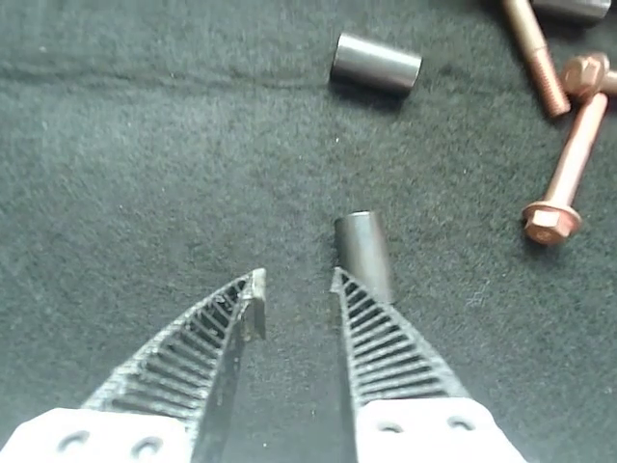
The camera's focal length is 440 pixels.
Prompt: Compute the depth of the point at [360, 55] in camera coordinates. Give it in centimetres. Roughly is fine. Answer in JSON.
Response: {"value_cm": 17}

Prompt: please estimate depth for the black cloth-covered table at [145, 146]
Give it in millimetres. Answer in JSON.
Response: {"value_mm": 166}

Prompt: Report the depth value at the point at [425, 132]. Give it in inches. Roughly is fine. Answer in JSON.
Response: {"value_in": 7}

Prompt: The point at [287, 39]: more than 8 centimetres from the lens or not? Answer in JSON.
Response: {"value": true}

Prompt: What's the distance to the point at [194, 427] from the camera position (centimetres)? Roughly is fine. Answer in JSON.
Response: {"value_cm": 7}

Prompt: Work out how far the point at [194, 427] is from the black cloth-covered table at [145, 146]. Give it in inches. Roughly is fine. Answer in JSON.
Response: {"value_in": 5}

